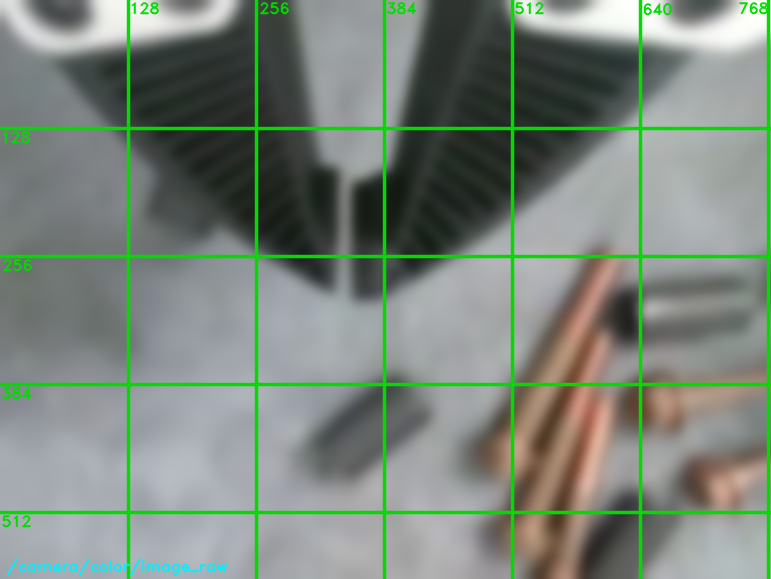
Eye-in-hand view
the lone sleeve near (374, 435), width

0.7 in

